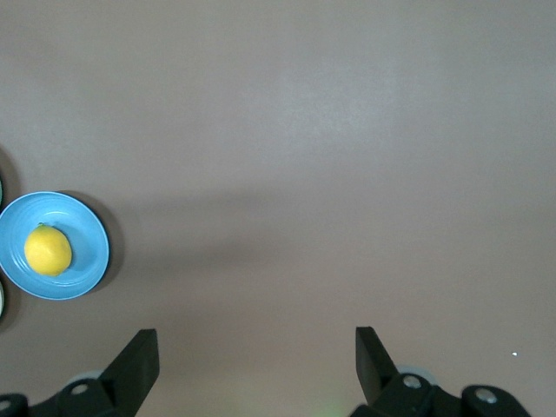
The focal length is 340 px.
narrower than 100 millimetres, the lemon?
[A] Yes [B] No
A
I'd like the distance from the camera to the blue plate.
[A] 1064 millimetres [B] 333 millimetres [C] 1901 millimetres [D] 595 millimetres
D
